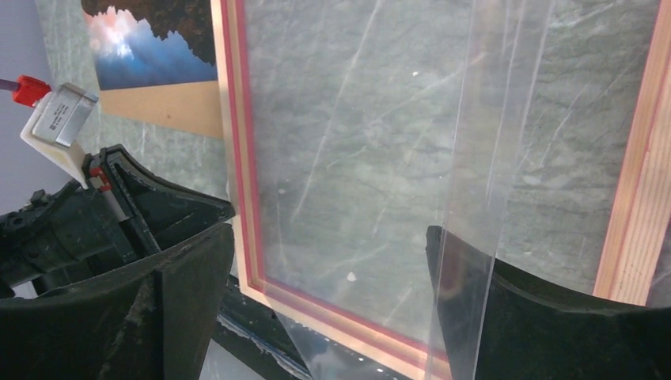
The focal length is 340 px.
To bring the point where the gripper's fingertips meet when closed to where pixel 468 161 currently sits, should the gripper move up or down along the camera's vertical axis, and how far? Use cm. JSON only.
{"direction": "up", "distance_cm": 3.7}

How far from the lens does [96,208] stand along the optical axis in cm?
27.3

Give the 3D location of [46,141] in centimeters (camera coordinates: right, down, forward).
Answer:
(-21.6, -3.4, 24.8)

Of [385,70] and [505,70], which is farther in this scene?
[385,70]

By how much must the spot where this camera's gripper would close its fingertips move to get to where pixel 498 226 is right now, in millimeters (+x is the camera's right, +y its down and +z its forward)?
(108, 6, 74)

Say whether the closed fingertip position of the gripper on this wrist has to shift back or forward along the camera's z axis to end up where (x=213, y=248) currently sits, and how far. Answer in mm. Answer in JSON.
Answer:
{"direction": "back", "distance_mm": 23}

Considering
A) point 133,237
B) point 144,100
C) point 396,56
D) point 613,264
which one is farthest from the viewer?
point 144,100

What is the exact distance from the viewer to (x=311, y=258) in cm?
33.7

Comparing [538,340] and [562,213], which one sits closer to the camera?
[538,340]

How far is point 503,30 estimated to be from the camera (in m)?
0.195

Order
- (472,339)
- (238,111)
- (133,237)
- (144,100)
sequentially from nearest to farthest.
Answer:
(472,339) → (133,237) → (238,111) → (144,100)

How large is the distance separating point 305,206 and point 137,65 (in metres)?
0.305

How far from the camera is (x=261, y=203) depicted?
1.187 ft

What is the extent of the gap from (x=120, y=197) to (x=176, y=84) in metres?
0.167

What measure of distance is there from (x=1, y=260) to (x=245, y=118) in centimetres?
21.7

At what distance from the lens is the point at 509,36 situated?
19.4cm

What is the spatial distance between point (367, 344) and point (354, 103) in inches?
8.34

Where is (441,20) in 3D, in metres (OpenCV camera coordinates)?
(0.063, -0.106, 0.216)

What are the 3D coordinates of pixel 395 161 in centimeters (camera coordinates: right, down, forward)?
(4.0, -2.1, 25.8)

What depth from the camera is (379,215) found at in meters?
0.279

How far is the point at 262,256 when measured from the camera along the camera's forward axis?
384 mm

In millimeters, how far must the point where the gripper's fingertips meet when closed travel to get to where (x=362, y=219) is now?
142

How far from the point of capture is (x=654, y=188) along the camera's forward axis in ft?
0.568

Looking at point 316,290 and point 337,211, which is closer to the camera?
point 337,211

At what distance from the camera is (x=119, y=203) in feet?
0.929

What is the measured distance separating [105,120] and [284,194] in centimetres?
39.2

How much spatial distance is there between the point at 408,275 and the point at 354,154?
0.107 metres
